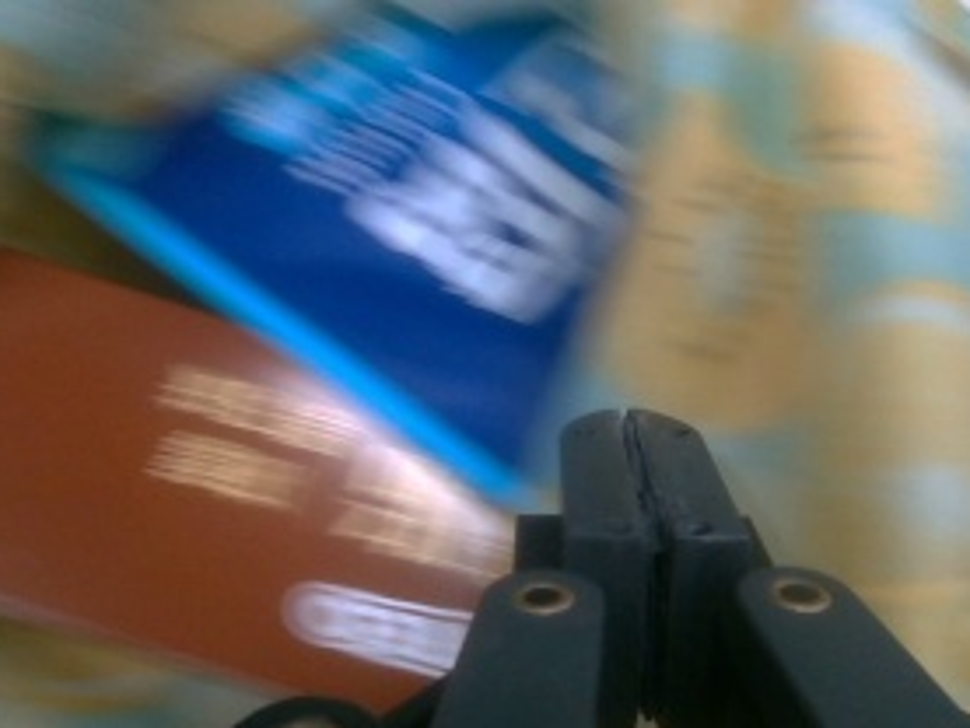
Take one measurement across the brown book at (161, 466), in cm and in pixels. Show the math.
True span ≈ 5.2 cm
Opposite edges: (113, 634), (205, 315)
Span in pixels = sqrt((205 - 113)^2 + (634 - 315)^2) = 332 px
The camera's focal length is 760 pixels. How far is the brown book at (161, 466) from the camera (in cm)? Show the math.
Depth = focal length * true span / span in pixels = 760 * 5.2 / 332 = 11.9 cm
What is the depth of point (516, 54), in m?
0.158
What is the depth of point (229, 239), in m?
0.132
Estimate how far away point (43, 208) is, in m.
0.130
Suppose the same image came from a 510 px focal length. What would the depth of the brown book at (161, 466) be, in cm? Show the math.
Depth = focal length * true span / span in pixels = 510 * 5.2 / 332 = 8.0 cm
